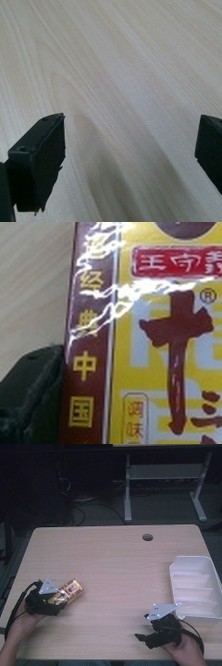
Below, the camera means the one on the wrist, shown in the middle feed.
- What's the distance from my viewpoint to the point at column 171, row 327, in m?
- Its depth is about 0.084 metres.
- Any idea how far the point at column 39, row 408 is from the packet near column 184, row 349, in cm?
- 3.2 centimetres
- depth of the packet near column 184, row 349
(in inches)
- It's about 3.2 inches away.
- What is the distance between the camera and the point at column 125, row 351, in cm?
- That's 8.4 centimetres.
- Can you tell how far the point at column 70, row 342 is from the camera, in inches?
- I'd estimate 3.4 inches.
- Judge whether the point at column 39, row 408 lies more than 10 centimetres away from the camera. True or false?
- false
